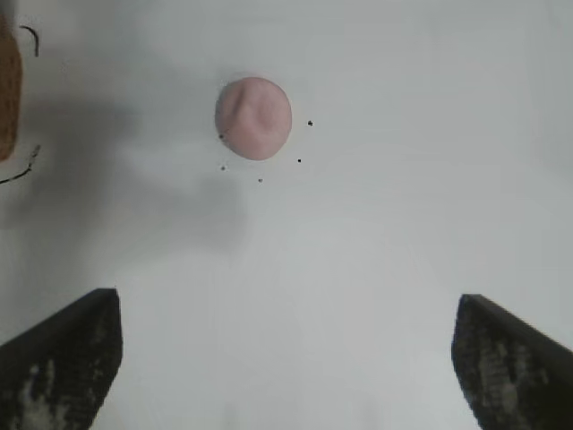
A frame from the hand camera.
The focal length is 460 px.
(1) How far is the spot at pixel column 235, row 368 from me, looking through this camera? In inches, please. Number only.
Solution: 14.2
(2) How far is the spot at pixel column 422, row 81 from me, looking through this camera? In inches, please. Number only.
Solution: 15.5
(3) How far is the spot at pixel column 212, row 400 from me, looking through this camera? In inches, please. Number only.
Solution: 14.1
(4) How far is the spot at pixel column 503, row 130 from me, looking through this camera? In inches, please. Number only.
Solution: 15.1
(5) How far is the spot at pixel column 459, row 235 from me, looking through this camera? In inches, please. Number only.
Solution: 14.6
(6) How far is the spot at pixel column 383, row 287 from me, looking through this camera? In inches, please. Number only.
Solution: 14.4
